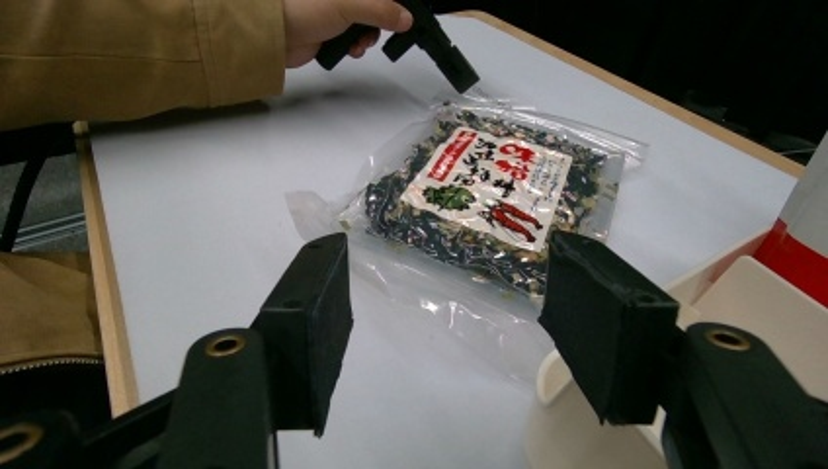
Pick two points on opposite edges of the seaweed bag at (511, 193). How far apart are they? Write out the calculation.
Physical span ≈ 18.7 cm
Endpoints: (388, 145), (608, 231)
Span in pixels = √((608 - 388)² + (231 - 145)²) = 236 px
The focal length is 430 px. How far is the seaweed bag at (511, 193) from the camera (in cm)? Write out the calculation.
Distance from the camera = focal length × physical span / span in pixels = 430 × 18.7 / 236 = 34.1 cm
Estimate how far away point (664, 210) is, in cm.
32.6
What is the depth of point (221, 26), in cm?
32.8
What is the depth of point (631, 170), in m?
0.362
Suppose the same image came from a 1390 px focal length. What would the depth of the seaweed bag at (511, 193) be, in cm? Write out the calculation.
Distance from the camera = focal length × physical span / span in pixels = 1390 × 18.7 / 236 = 110.1 cm
